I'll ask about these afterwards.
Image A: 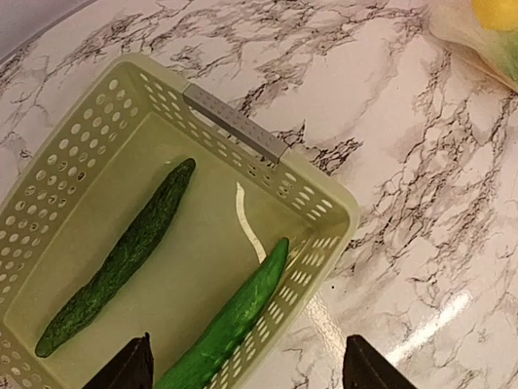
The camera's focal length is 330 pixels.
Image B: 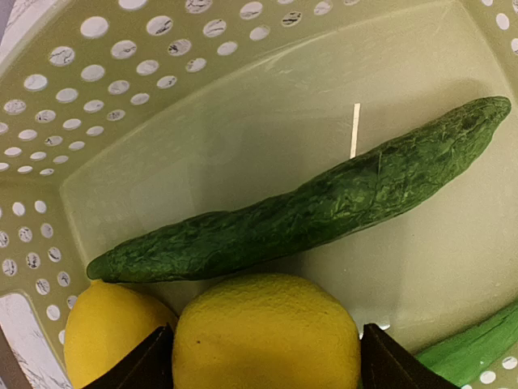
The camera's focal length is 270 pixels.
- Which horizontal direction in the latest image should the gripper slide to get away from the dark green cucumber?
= left
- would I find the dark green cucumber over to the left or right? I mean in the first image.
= left
